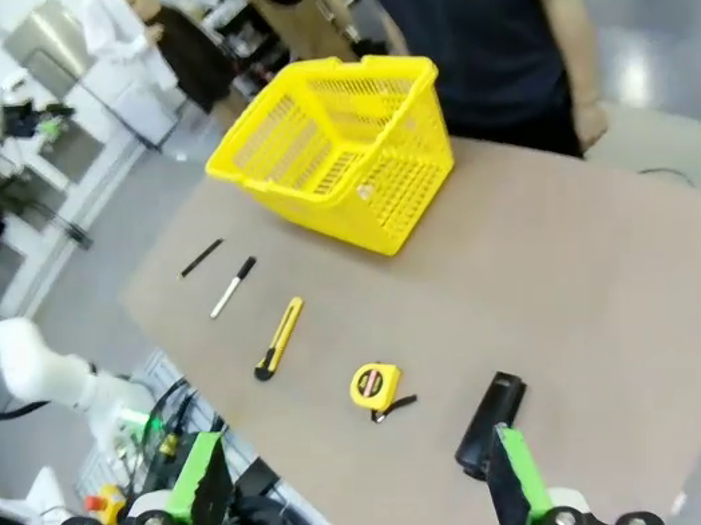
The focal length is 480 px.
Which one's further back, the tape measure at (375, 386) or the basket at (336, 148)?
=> basket
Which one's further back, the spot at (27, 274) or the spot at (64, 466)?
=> spot at (27, 274)
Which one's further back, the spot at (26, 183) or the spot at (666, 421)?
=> spot at (26, 183)
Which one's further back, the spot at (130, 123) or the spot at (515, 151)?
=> spot at (130, 123)
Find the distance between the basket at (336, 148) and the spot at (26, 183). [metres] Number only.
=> 3.81
